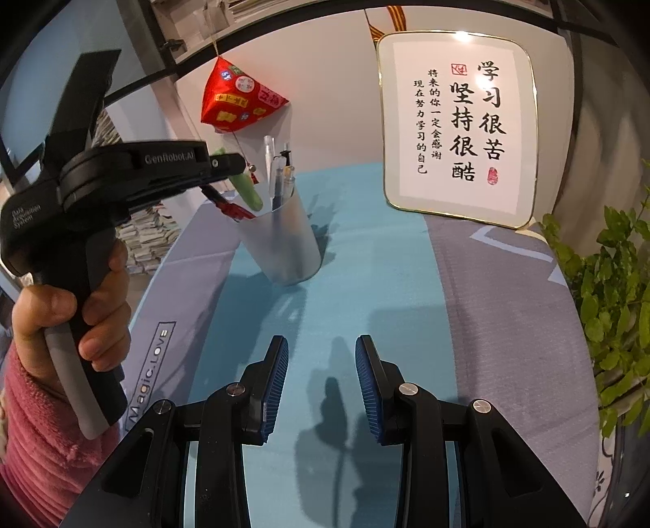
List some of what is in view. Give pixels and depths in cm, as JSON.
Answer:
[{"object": "frosted cup", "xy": [280, 240], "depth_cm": 22.4}]

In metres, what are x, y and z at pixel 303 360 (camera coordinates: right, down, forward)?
(-0.018, 0.074, 0.213)

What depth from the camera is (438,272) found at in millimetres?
231

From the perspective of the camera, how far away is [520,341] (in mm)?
162

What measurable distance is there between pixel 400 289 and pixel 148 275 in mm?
1628

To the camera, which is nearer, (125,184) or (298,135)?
(125,184)

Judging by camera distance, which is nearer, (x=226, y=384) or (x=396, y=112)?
(x=226, y=384)

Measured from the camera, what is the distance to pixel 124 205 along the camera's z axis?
9.5 centimetres

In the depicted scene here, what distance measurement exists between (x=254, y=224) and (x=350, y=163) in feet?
1.63

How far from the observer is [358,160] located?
0.60m

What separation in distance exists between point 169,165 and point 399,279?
0.21m

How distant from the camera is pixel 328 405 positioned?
182 mm

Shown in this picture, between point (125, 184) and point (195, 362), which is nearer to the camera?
point (125, 184)

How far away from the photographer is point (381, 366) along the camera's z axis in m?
0.09

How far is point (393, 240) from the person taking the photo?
27.3cm

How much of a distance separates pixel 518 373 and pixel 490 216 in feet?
0.59

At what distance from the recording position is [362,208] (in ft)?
1.06

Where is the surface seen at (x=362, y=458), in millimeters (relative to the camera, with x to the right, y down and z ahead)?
(29, 132, 147)
